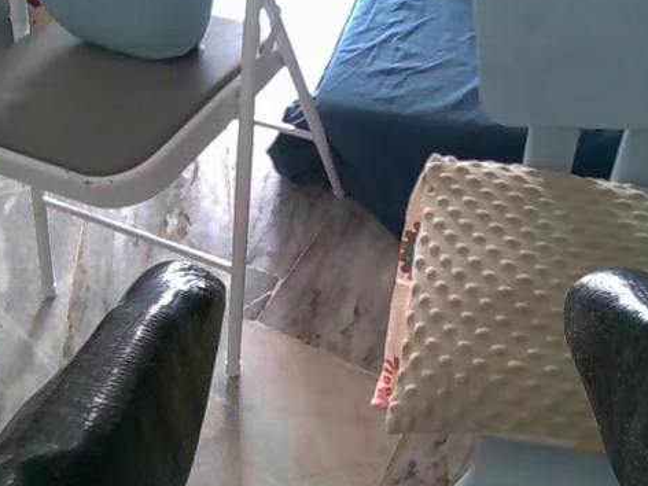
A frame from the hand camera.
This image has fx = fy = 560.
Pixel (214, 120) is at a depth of 73.1cm.
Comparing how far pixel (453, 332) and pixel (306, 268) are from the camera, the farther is pixel (306, 268).
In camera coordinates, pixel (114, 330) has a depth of 7.6cm.
